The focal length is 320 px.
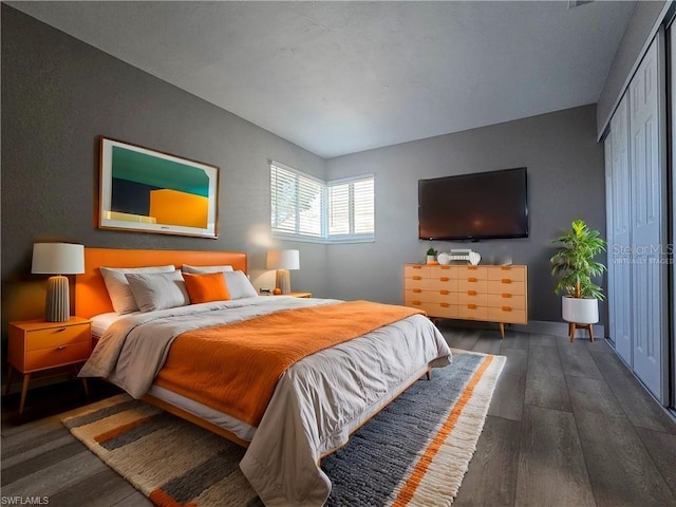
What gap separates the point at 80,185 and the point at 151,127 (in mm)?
902

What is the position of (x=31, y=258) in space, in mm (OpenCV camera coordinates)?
(-2297, 36, 2428)

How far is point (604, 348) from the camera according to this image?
339 cm

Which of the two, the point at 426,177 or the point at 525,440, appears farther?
the point at 426,177

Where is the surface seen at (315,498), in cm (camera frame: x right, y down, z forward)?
(-9, 92, 122)

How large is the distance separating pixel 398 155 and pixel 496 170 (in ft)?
4.85

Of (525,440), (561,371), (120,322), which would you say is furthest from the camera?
(561,371)

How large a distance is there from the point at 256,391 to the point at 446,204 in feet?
13.3

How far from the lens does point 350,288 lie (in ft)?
18.2

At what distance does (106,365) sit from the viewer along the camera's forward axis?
2.12 m

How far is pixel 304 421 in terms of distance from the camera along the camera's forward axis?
1.26m

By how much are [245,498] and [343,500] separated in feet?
1.33

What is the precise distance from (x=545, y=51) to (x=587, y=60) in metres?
0.50

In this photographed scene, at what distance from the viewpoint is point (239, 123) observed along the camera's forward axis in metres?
4.14

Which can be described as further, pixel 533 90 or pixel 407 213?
pixel 407 213

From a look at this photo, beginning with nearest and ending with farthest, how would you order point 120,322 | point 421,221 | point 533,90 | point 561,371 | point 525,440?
point 525,440 → point 120,322 → point 561,371 → point 533,90 → point 421,221

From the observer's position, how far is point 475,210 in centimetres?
449

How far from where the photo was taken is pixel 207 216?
3.70 m

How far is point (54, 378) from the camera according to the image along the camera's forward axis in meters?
2.52

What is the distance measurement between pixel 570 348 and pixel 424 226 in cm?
232

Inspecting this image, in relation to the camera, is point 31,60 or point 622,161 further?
point 622,161

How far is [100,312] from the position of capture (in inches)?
106

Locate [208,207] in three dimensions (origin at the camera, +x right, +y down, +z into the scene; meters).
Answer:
(-1.48, -0.53, 3.72)
